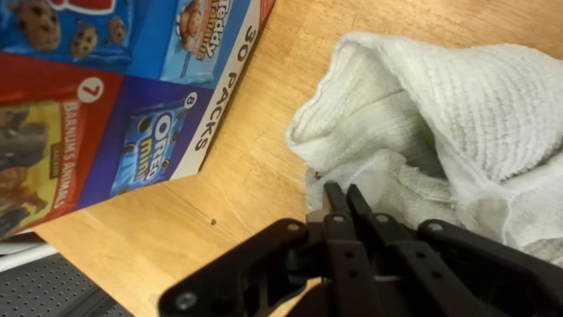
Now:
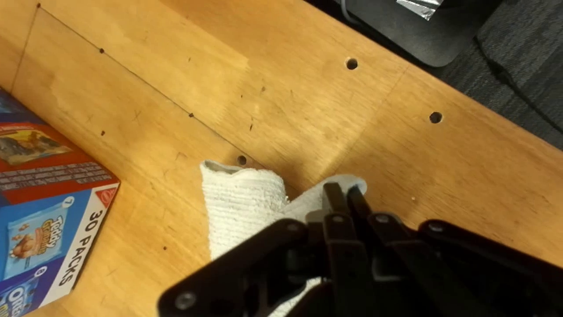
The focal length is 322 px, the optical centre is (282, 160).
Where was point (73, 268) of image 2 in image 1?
[211, 126]
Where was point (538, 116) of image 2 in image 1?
out of view
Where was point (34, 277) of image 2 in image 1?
[184, 106]
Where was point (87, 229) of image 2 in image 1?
[239, 55]
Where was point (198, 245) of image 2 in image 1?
hidden
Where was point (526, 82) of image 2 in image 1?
out of view
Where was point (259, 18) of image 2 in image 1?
out of view
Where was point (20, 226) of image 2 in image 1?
out of view
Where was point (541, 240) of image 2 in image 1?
out of view
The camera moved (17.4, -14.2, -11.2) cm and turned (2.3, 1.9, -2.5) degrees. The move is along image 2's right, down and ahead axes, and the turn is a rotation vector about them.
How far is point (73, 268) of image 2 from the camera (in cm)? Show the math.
Same point in image 1: (211, 126)
Lens distortion: small
Without the rotation = (211, 126) rotated by (-2.3, -1.9, 2.5) degrees = (201, 135)
Shift in y = 135 - 268 = -133 px
Pixels from centre = 135 - 160 = -25 px
Depth = (focal length * move down - pixels from centre * move ahead) / shift = (322 * (-14.2) - (-25) * (-11.2)) / (-133) = (-4572.4 - 280) / (-133) = -4852.4 / (-133) = 36.5 cm
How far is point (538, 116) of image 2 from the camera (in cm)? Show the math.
Same point in image 1: out of view, so can't triangulate
Estimated depth: about 101.8 cm
